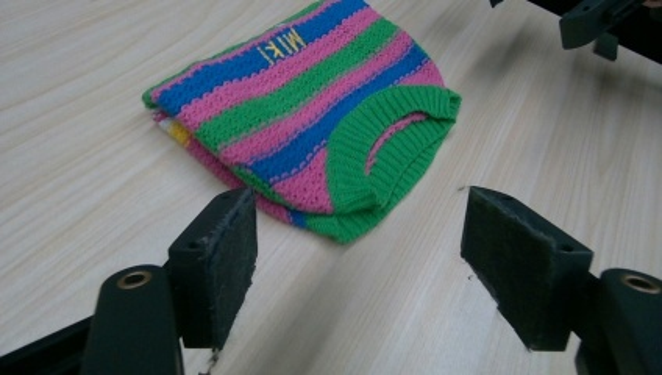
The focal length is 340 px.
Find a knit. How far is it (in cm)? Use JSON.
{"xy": [313, 117], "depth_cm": 19.1}
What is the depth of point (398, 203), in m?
0.189
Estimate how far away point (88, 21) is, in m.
0.222
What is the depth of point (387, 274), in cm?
16.6
